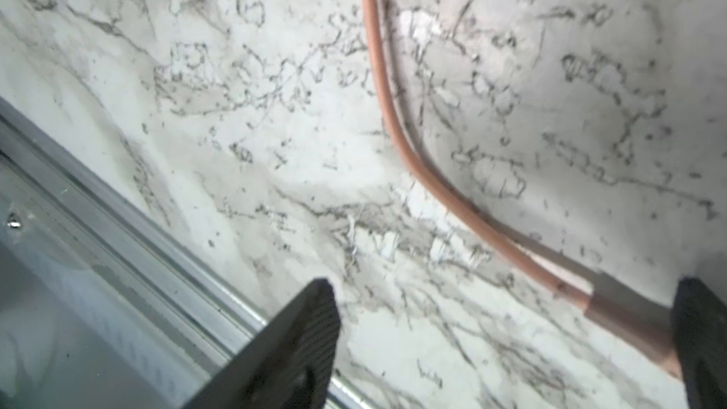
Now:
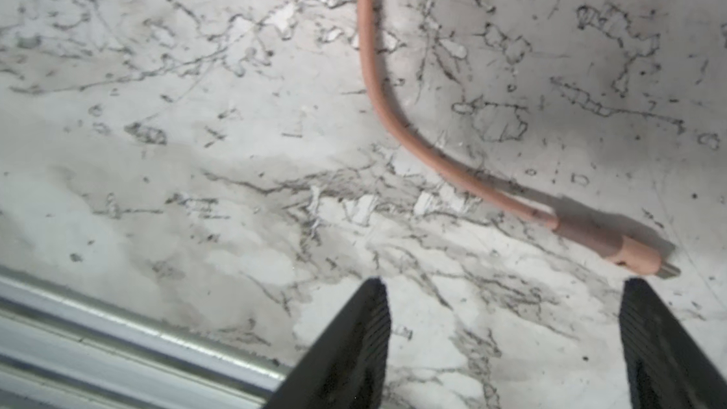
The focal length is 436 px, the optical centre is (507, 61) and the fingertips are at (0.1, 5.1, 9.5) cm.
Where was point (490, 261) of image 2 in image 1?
[505, 326]
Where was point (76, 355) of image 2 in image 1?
[217, 322]
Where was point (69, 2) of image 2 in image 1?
[193, 48]
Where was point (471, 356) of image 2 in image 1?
out of view
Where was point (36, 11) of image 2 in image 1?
[178, 54]
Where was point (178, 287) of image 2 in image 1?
[269, 284]
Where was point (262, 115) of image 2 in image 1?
[309, 146]
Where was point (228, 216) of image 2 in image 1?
[295, 230]
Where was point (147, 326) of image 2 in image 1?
[254, 311]
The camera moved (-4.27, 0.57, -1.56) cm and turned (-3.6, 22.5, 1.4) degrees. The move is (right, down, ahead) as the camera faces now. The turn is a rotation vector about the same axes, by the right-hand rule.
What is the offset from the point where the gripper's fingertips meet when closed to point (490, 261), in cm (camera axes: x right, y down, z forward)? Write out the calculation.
Match in image 1: (505, 326)
Lens distortion: small
With the camera's turn undone = (505, 326) rotated by (3.6, -22.5, -1.4) degrees = (334, 311)
Disparity in x = 334 - 490 = -156 px
Pixels from centre = 334 - 507 = -173 px
Depth = (focal length × move right - pixels from centre × move ahead) / disparity = (436 × (-4.27) - (-173) × (-1.56)) / (-156) = (-1861.72 - 269.88) / (-156) = -2131.6 / (-156) = 13.7 cm
Right of the camera ≈ -0.5 cm
Down from the camera ≈ 5.9 cm
Offset = (right, down, depth) - fingertips = (-0.5, 5.9, 13.7) - (0.1, 5.1, 9.5) = (-0.6, 0.8, 4.2) cm
Between the fingers? no
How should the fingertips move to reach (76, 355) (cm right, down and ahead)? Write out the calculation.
Match in image 1: (217, 322)
Lens distortion: small
With the camera's turn undone = (217, 322) rotated by (3.6, -22.5, -1.4) degrees = (-103, 409)
Disparity in x = -103 - 76 = -179 px
Pixels from centre = -103 - 507 = -610 px
Depth = (focal length × move right - pixels from centre × move ahead) / disparity = (436 × (-4.27) - (-610) × (-1.56)) / (-179) = (-1861.72 - 951.6) / (-179) = -2813.32 / (-179) = 15.7 cm
Right of the camera ≈ -15.6 cm
Down from the camera ≈ 9.9 cm
Offset = (right, down, depth) - fingertips = (-15.6, 9.9, 15.7) - (0.1, 5.1, 9.5) = (-15.7, 4.8, 6.2) cm
Between the fingers? no
